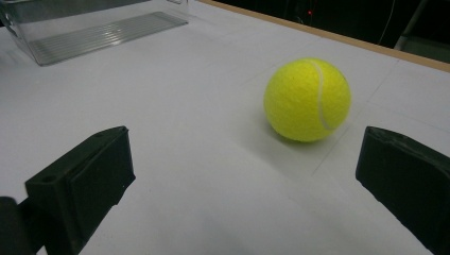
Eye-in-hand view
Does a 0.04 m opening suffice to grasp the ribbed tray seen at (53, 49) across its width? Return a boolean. true
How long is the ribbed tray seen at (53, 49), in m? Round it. Probably 0.22 m.
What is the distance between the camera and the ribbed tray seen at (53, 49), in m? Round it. The ribbed tray seen at (53, 49) sits about 0.29 m away.
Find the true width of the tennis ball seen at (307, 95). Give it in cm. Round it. About 6 cm.
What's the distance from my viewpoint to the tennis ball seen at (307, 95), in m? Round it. I'd estimate 0.16 m.
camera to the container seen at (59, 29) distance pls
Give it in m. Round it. The camera is 0.28 m from the container seen at (59, 29).
